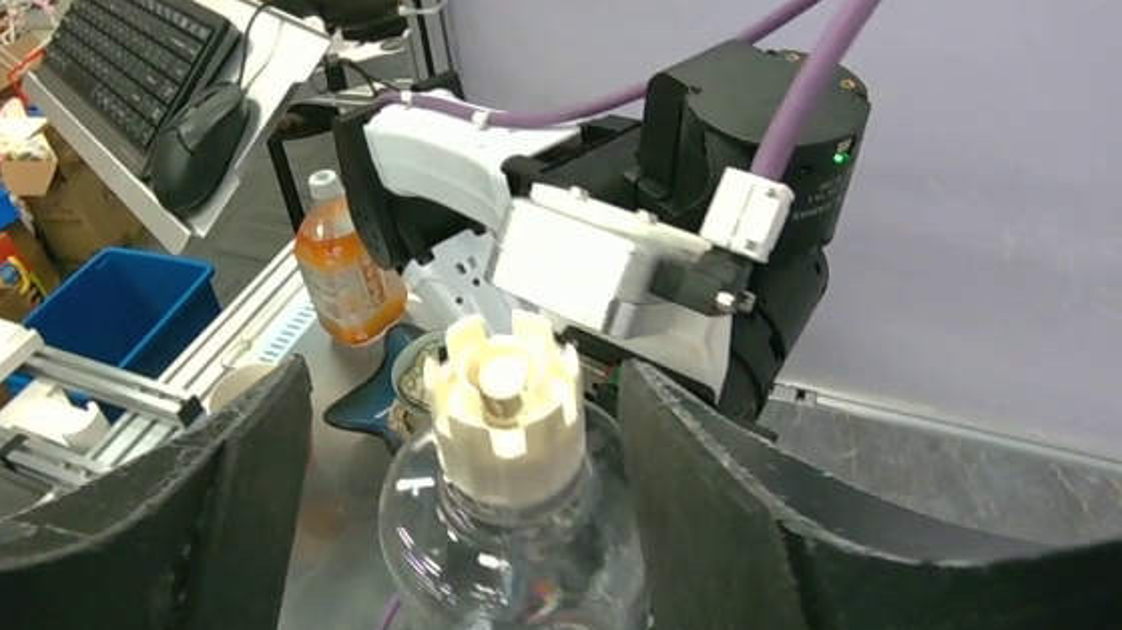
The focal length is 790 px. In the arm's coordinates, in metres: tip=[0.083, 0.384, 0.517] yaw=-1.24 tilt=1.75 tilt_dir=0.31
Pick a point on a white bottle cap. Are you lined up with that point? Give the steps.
White bottle cap: pixel (504, 396)
Where the gripper would land if lowered straight down: (469, 399)
Offset right in the image ≈ 0.008 m
Offset up in the image ≈ -0.003 m
Image right, in the arm's axes = (cos(yaw), sin(yaw)) = (cos(-1.24), sin(-1.24)) = (0.325, -0.946)
Image up, in the arm's axes = (-sin(yaw), cos(yaw)) = (0.946, 0.325)
Move = offset right × image right + offset up × image up = 0.008 × (0.325, -0.946) + (-0.003) × (0.946, 0.325) = (0.000, -0.009) m
New position = tip + move = (0.083, 0.384) + (0.000, -0.009) = (0.083, 0.375) m
Length of the move = √(0.000² + (-0.009)²) = 0.009 m
Lined up (within 0.02 m)? 0.009 < 0.02, so yes
